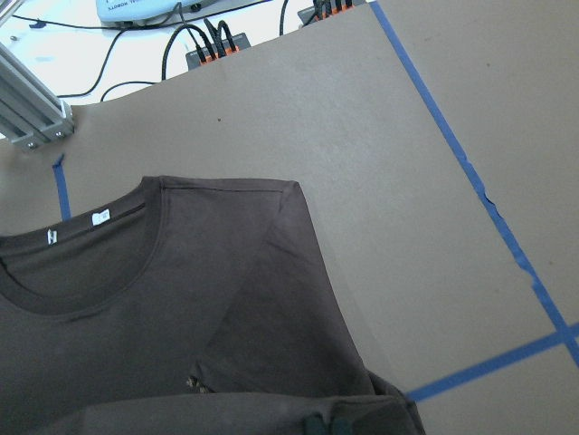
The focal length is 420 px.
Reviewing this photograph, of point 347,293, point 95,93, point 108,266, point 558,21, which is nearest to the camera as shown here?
point 347,293

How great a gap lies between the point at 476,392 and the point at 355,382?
98 mm

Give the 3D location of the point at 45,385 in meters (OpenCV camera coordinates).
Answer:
(-0.226, 0.156, 0.384)

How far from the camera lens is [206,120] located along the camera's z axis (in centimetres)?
46.5

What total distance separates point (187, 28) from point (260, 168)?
0.241 m

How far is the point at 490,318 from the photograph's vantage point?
359 mm

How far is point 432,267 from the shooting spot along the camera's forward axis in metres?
0.380

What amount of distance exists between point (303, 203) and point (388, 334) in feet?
0.478

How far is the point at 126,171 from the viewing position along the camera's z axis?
45.4 centimetres

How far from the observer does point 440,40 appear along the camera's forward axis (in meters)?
0.464

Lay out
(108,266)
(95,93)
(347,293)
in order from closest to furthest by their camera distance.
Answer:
1. (347,293)
2. (108,266)
3. (95,93)

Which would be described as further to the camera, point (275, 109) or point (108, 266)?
point (275, 109)

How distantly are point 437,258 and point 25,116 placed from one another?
43.5cm

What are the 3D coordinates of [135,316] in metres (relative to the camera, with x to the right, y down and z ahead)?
(-0.147, 0.095, 0.397)

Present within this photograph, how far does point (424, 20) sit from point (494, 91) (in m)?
0.118

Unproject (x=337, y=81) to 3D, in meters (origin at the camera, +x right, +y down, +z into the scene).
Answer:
(0.052, -0.149, 0.462)

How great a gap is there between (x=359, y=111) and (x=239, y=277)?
8.44 inches

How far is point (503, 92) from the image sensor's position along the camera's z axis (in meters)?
0.433

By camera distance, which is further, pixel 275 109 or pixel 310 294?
pixel 275 109

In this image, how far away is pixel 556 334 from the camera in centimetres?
34.8

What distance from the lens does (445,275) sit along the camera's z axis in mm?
376

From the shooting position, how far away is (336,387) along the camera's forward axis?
13.82 inches

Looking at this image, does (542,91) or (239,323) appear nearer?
(239,323)
